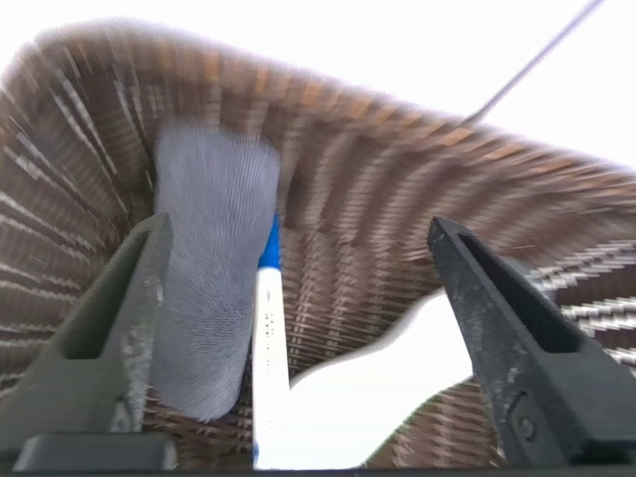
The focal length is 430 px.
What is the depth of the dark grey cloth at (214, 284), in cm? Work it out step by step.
Actual size ~ 12.8 cm
Opposite edges: (213, 418), (217, 128)
Apparent size = sqrt((217 - 213)**2 + (418 - 128)**2) = 290 px
Depth = focal length * actual size / apparent size = 430 * 12.8 / 290 = 19.0 cm
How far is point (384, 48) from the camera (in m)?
0.150
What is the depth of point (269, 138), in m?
0.190
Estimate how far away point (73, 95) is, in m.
0.177
